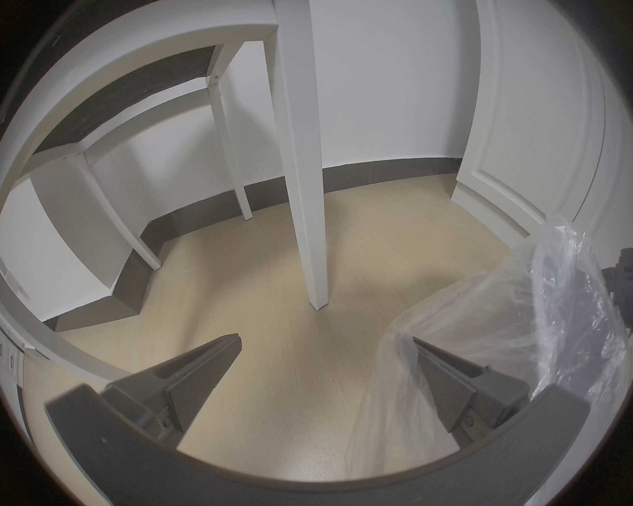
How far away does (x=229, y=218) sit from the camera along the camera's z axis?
0.527 metres

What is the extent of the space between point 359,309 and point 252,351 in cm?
20.4

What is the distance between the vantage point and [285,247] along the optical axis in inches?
16.60

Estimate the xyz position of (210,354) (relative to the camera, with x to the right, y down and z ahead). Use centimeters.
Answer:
(-4.9, 4.7, 6.5)

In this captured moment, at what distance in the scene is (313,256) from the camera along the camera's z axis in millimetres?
201

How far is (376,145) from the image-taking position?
527mm

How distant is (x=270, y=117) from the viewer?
1.226 feet

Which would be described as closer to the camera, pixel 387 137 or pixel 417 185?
pixel 387 137

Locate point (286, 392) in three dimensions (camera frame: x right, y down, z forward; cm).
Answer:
(-4.6, 21.0, 21.1)

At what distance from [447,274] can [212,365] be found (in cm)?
43.9

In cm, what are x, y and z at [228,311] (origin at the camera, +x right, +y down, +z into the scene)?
(-17.6, 11.6, 30.9)

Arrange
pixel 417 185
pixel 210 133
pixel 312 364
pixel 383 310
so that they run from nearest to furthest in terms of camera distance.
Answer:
pixel 312 364 → pixel 383 310 → pixel 210 133 → pixel 417 185

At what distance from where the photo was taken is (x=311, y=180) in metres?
0.136

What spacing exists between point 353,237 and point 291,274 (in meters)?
0.185

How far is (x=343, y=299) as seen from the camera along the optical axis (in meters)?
0.316

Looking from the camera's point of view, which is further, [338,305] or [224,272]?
[224,272]

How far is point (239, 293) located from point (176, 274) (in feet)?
0.742

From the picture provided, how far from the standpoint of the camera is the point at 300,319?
0.295 m

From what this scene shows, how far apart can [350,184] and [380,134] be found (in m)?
0.215

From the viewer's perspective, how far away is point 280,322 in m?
0.292

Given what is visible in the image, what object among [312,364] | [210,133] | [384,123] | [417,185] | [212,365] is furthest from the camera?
[417,185]

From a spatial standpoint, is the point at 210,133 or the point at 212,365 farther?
the point at 210,133

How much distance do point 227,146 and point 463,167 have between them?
0.732 metres
